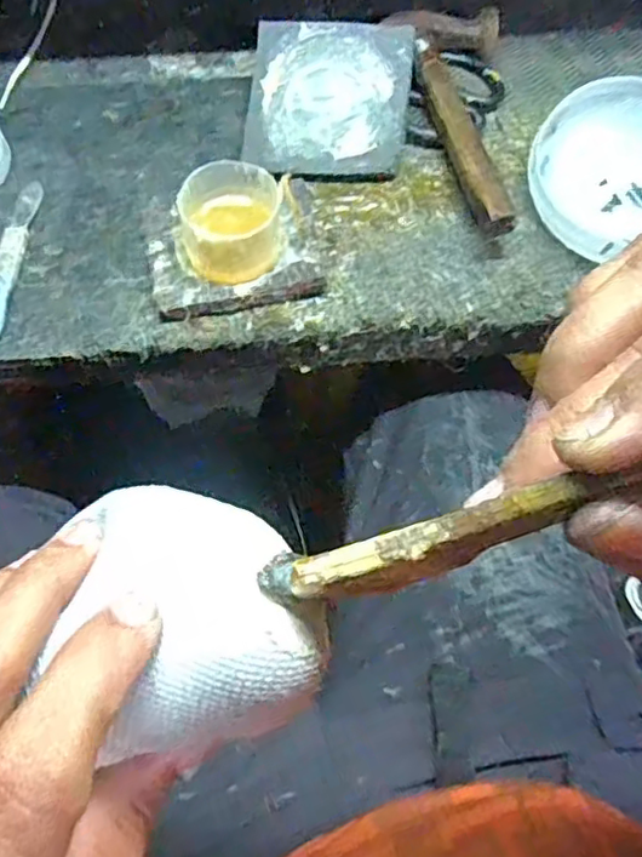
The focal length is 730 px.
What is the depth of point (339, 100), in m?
0.537
